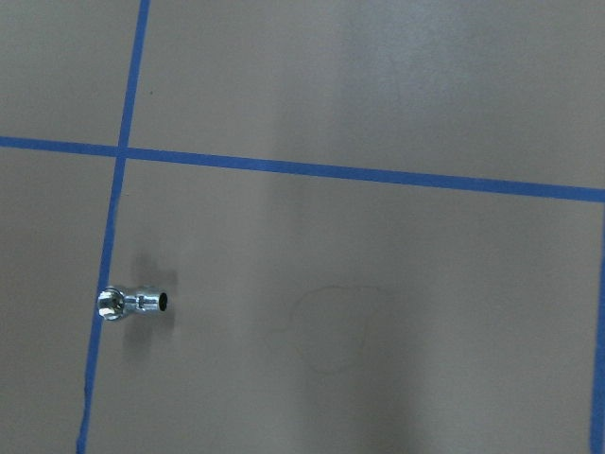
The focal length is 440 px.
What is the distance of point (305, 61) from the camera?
1.227 feet

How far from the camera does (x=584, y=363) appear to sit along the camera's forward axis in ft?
1.051

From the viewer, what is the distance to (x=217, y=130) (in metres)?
0.384

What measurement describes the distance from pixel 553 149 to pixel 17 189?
472mm

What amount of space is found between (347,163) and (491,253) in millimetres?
134

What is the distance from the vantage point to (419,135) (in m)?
0.353

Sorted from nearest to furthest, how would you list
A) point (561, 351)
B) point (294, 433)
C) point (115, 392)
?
point (561, 351) → point (294, 433) → point (115, 392)

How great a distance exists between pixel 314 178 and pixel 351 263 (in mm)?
77

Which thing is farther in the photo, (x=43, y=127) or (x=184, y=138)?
(x=43, y=127)

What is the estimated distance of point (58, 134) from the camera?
41.1 centimetres

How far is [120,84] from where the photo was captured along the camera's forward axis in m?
0.403

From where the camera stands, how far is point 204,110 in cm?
38.7

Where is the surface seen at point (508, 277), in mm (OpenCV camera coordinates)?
(157, 40, 334)

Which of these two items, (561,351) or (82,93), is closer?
(561,351)

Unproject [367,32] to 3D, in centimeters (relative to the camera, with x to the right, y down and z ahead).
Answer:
(5.4, -16.2, 36.7)

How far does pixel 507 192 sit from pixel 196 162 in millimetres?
259

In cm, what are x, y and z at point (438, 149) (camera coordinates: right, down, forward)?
(10.9, -6.0, 35.0)

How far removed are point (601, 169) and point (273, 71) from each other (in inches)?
10.70

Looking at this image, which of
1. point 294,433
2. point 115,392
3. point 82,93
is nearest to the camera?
point 294,433

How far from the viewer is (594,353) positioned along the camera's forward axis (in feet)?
1.049

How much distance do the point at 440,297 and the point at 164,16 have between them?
0.347 metres

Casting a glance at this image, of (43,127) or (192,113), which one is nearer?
(192,113)

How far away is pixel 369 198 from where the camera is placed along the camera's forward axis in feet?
1.170
